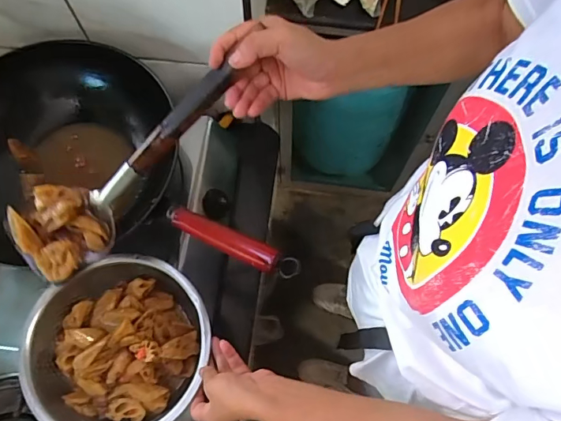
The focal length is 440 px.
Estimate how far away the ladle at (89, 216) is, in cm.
46.7
